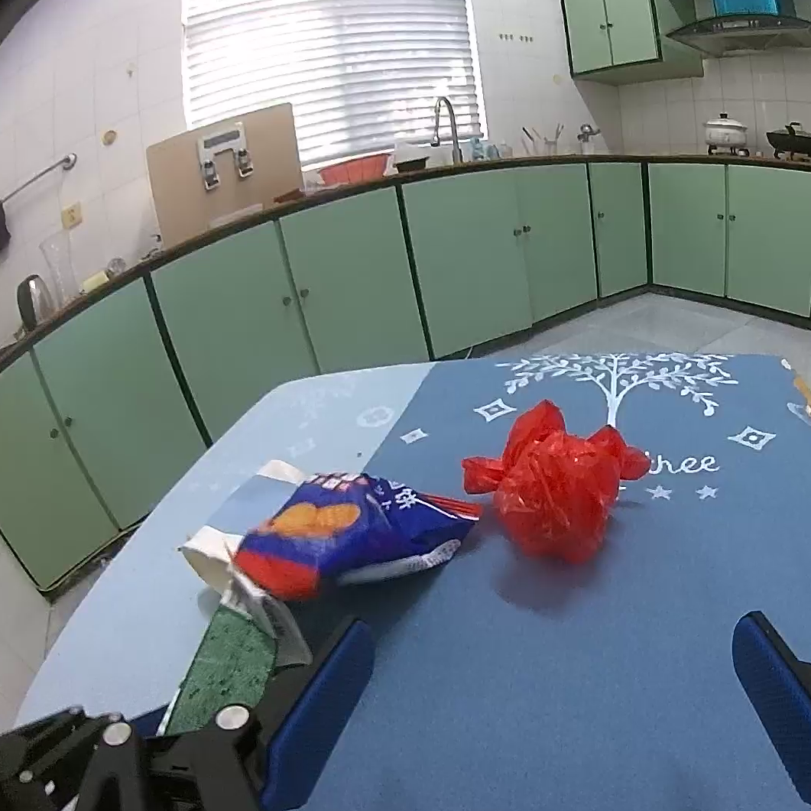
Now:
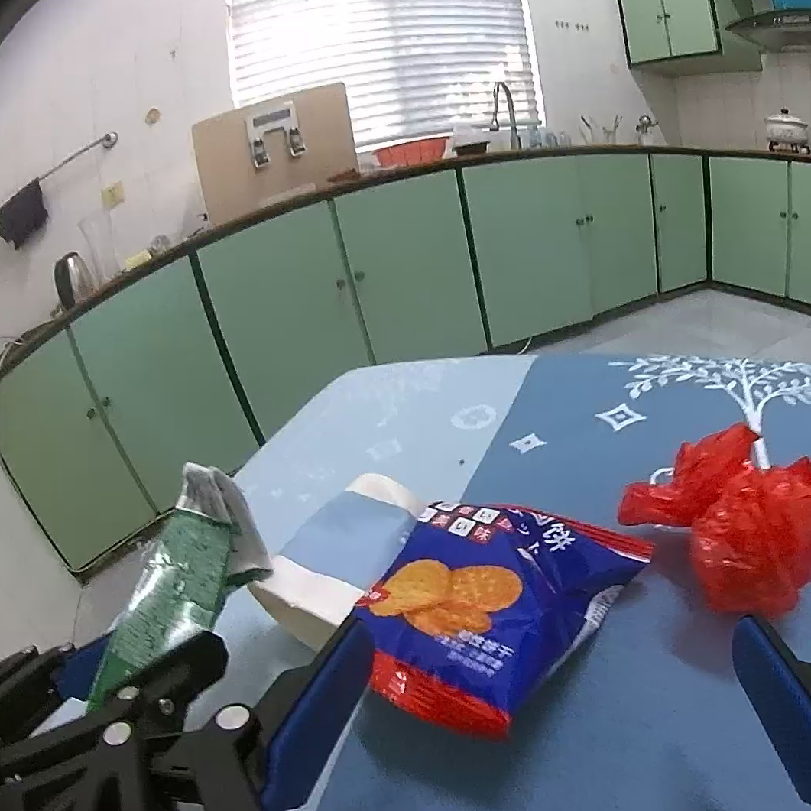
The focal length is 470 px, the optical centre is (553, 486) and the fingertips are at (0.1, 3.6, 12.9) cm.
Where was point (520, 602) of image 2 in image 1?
[356, 523]
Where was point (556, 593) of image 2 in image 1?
[401, 540]
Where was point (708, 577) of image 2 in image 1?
[508, 524]
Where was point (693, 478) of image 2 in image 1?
[510, 448]
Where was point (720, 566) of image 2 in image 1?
[511, 512]
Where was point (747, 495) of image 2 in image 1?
[534, 454]
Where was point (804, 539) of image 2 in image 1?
[578, 486]
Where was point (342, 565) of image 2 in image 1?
[247, 525]
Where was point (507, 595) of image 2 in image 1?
[349, 518]
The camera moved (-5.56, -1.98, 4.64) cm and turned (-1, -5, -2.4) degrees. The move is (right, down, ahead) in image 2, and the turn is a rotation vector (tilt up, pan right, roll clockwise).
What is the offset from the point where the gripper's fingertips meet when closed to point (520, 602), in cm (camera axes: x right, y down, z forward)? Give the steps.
Match in image 1: (356, 523)
Lens distortion: too large to triangulate
Depth ≈ 14.4 cm
Right of the camera = (x - centre x) · depth / focal length = (520 - 553) · 14.4 / 470 = -1.0 cm
Down from the camera = (y - centre y) · depth / focal length = (602 - 486) · 14.4 / 470 = 3.6 cm
Offset = (right, down, depth) - fingertips = (-1.0, 3.6, 14.4) - (0.1, 3.6, 12.9) = (-1.1, 0.0, 1.5) cm
Between the fingers? maybe
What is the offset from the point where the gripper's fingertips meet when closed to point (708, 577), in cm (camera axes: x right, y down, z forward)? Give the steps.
Match in image 1: (508, 524)
Lens distortion: small
Corrected for the turn = (508, 524) rotated by (1, 5, 2.4) degrees = (548, 515)
Parallax in x = 548 - 708 = -160 px
Pixels from centre = 548 - 553 = -5 px
Depth = (focal length · move right - pixels from centre · move ahead) / parallax = (470 · (-5.56) - (-5) · 4.64) / (-160) = (-2613.2 - (-23.2)) / (-160) = -2590 / (-160) = 16.2 cm
Right of the camera ≈ 5.7 cm
Down from the camera ≈ 3.3 cm
Offset = (right, down, depth) - fingertips = (5.7, 3.3, 16.2) - (0.1, 3.6, 12.9) = (5.6, -0.3, 3.3) cm
Between the fingers? no
